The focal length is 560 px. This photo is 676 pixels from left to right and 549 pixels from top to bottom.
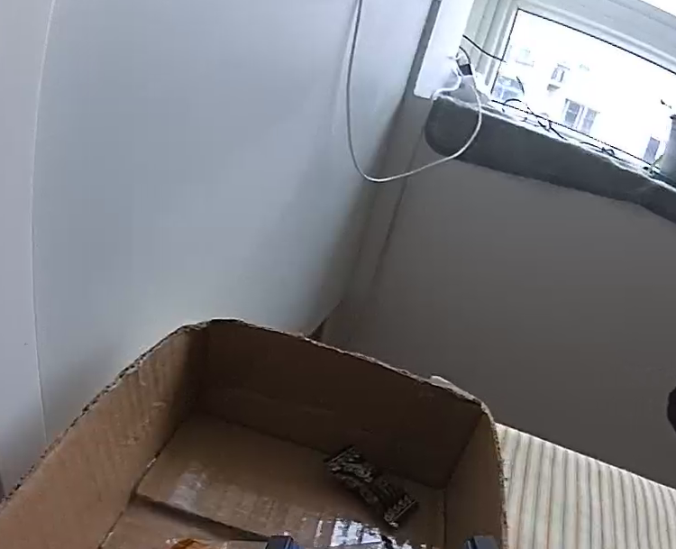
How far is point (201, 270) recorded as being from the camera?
0.364 m

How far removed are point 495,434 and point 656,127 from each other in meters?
1.389

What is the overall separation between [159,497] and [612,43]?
4.917 ft

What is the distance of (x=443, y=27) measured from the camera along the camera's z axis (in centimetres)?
77.2

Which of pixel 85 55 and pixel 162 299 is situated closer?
pixel 85 55

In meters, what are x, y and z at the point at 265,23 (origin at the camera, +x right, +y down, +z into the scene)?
(-0.046, -0.159, 0.322)

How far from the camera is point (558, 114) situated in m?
1.366

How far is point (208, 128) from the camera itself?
0.310m

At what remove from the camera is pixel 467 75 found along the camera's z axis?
0.963m

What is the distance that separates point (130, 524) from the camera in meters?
0.221

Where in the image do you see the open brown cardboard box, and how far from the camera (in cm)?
(486, 494), 22.5 cm

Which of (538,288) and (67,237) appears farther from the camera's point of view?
(538,288)

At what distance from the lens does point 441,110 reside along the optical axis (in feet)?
2.375

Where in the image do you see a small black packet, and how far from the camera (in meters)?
[372,485], 0.265 meters

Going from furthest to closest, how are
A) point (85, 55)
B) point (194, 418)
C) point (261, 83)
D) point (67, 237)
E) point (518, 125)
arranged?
point (518, 125) → point (261, 83) → point (194, 418) → point (67, 237) → point (85, 55)

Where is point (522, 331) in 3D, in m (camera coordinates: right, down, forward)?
(0.264, 0.076, 0.766)

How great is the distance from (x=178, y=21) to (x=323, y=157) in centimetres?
28.9

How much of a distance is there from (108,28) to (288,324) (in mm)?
442

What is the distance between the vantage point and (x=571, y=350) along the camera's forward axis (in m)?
0.747
